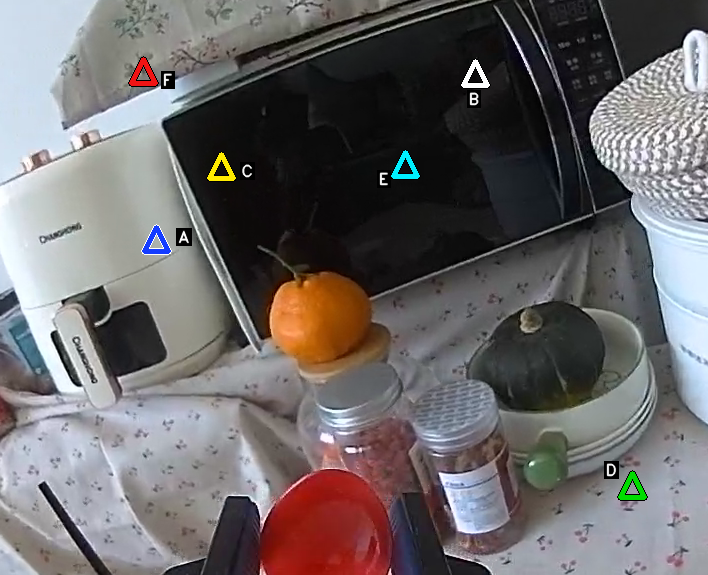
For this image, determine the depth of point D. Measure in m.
0.415
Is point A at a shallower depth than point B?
No.
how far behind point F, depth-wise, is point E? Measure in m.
0.101
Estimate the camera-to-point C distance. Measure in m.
0.553
